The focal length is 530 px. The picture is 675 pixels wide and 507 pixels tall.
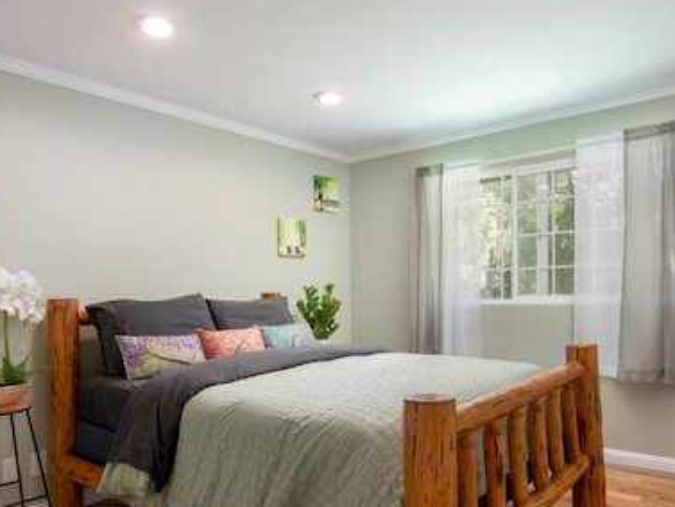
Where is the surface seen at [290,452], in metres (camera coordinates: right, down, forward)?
(-0.15, 0.63, 1.62)

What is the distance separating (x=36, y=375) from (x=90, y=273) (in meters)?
0.62

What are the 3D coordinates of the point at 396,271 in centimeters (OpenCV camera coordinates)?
(51, 17, 454)

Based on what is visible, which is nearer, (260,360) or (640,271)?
(260,360)

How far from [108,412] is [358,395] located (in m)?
1.35

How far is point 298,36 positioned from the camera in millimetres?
2627

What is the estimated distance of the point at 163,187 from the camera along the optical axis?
11.4 feet

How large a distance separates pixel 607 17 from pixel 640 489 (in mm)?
2488

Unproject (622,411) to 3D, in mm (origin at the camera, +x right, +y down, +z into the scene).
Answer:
(1860, 1034, 3319)

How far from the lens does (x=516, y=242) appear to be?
3916 millimetres

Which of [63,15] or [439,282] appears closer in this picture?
[63,15]

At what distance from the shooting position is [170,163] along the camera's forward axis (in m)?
3.54

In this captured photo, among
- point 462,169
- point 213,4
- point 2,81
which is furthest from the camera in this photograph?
point 462,169

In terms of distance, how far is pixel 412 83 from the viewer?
10.5ft

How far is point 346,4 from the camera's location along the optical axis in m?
2.35

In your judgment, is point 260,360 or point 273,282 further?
point 273,282

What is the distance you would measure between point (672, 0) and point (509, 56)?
0.74 metres

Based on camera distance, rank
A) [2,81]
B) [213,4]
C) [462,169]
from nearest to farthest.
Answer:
[213,4] → [2,81] → [462,169]

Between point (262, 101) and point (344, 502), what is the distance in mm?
2677

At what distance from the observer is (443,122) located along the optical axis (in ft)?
13.0

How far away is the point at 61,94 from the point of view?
10.1ft

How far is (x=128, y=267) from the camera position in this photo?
10.6 ft

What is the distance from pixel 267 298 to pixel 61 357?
1.45 meters
